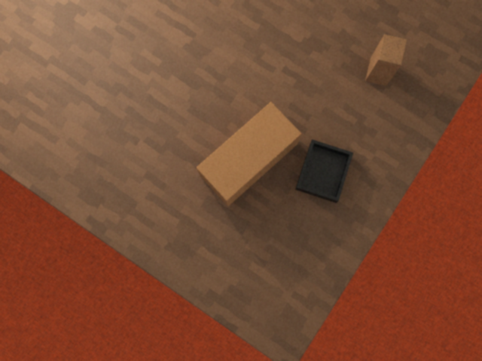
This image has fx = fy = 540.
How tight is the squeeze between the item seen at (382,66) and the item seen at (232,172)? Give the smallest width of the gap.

173 millimetres

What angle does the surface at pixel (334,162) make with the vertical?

90 degrees

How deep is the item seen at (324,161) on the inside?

21 millimetres

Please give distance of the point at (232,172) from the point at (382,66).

312 millimetres

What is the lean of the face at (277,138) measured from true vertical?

90 degrees

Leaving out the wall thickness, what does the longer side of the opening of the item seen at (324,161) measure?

79 millimetres

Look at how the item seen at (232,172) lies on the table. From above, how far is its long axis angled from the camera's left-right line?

42 degrees

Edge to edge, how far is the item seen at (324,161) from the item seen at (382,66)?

143 millimetres

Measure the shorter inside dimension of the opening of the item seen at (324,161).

65 millimetres

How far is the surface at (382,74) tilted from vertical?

0 degrees

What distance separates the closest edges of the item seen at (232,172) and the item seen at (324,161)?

21 millimetres

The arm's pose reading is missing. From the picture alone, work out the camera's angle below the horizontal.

80 degrees

